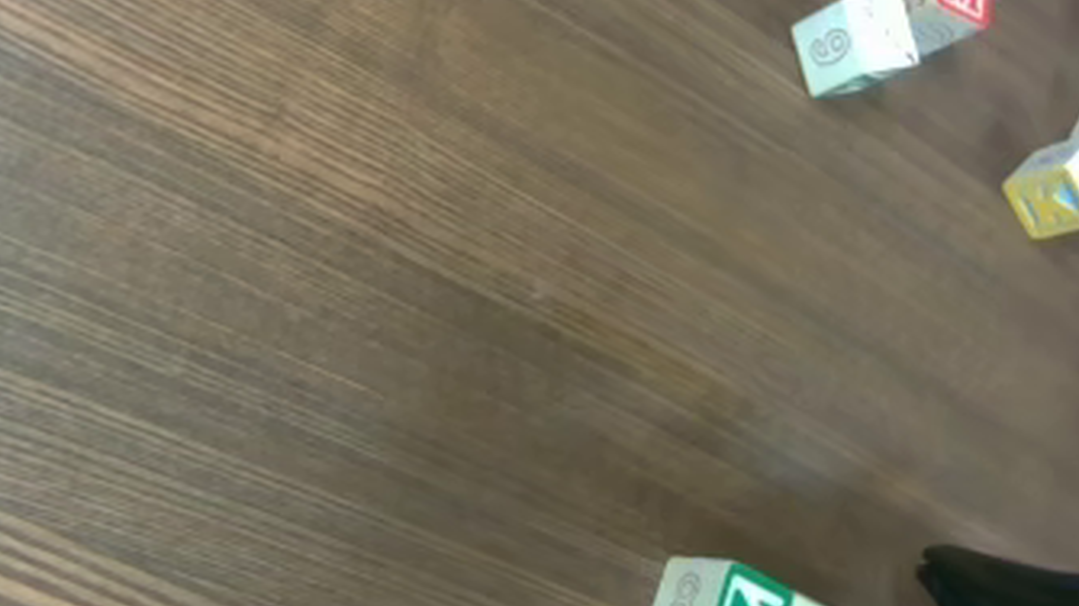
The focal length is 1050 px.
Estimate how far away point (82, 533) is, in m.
0.28
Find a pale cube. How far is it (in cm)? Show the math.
Position in the image: (851, 37)
Edges: (843, 1), (866, 84)
Apparent span = √((866 - 843)² + (84 - 1)²) = 86 px
Real span ≈ 3.3 cm
Depth = focal length · real span / apparent span = 1050 · 3.3 / 86 = 40.3 cm
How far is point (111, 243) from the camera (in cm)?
29.6
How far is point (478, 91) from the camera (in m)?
0.35
